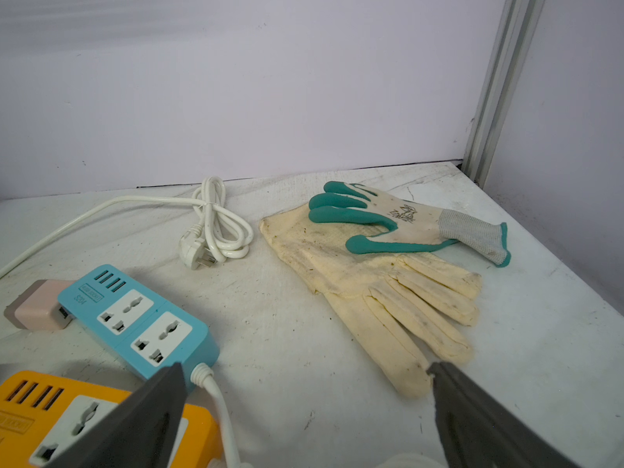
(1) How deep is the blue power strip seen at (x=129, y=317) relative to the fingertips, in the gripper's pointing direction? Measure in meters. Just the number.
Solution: 0.102
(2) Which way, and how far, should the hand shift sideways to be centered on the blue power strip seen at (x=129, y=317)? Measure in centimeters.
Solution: 14.8 left
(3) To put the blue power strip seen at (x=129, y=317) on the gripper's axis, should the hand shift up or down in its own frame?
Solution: down
